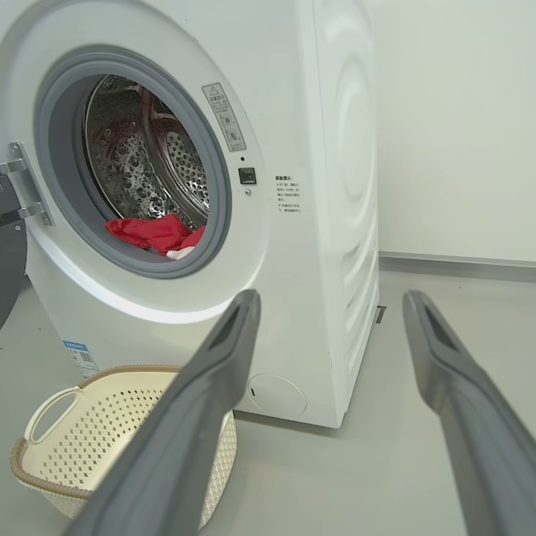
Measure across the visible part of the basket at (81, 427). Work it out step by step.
True span: about 22.7 cm
Endpoints: (37, 490), (125, 366)
Apparent span = sqrt((125 - 37)^2 + (490 - 366)^2) = 152 px
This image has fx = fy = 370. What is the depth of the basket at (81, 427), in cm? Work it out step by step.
Distance from the camera = focal length * true span / apparent span = 370 * 22.7 / 152 = 55.3 cm
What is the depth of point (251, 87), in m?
0.399
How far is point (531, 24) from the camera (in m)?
0.744
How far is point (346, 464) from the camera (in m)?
0.606
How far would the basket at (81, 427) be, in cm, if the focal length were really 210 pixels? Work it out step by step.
Distance from the camera = focal length * true span / apparent span = 210 * 22.7 / 152 = 31.4 cm
